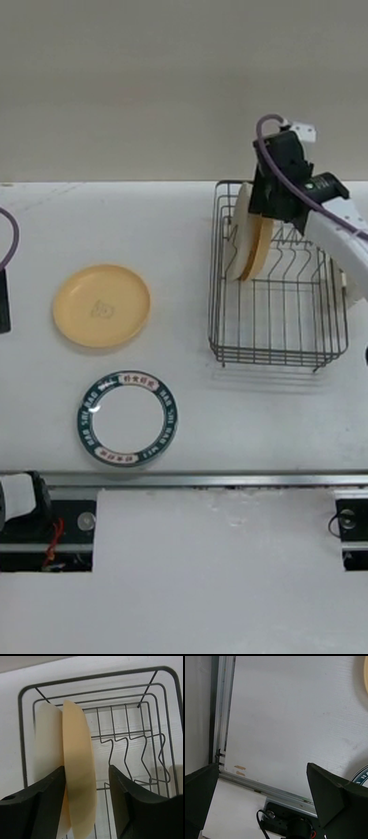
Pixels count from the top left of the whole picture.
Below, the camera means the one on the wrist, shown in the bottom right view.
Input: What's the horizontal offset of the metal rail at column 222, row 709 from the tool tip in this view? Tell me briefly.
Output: Best guess: 10.4 centimeters left.
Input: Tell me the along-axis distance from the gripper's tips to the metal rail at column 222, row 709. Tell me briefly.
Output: 22.8 centimeters forward.
